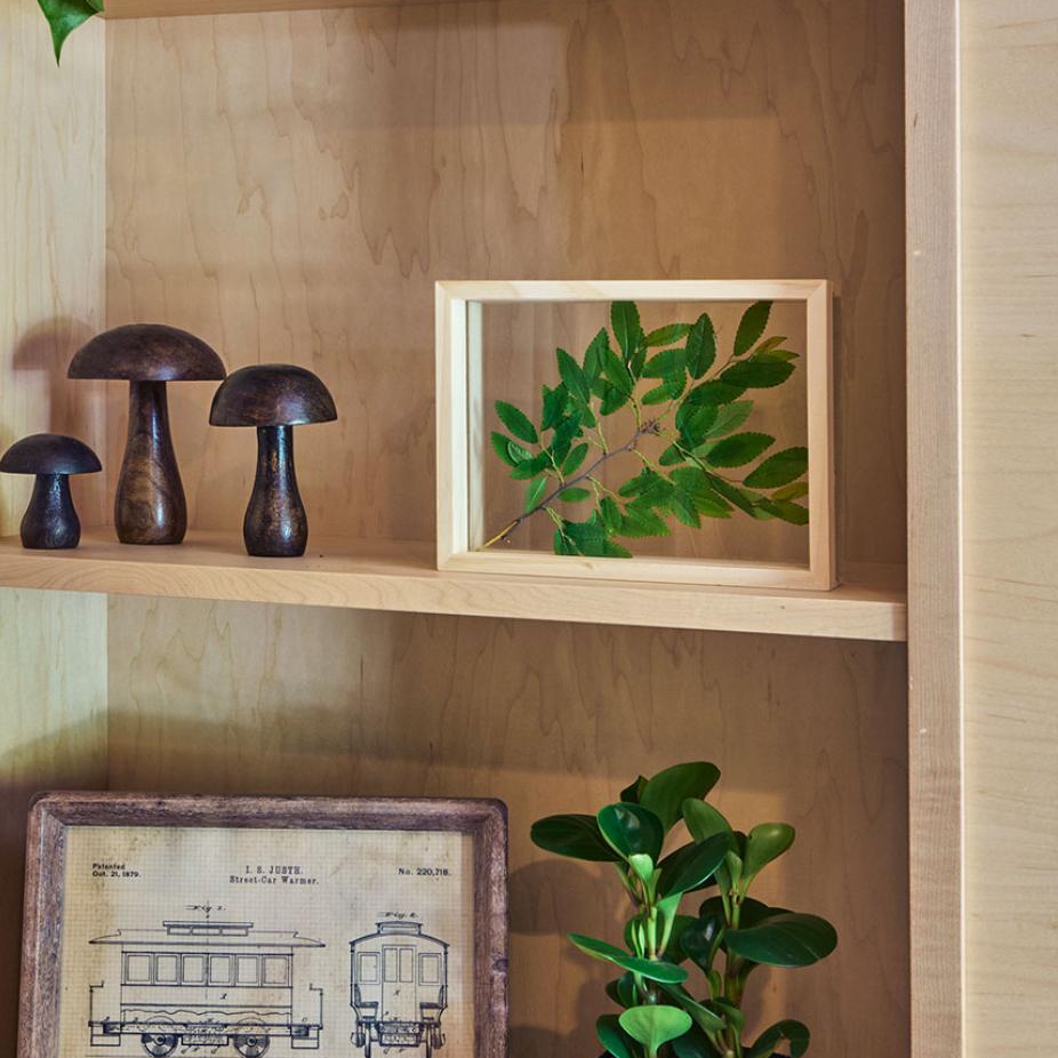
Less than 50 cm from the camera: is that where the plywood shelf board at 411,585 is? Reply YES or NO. NO
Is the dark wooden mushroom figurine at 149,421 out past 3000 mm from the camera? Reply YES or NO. NO
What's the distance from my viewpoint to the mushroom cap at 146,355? Estimated at 126.7 cm.
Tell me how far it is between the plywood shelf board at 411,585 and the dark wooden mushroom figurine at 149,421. Best guess: 23.1 cm.
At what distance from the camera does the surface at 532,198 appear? The surface at 532,198 sits about 133.9 cm away.
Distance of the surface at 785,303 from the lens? Estimated at 114.0 cm.
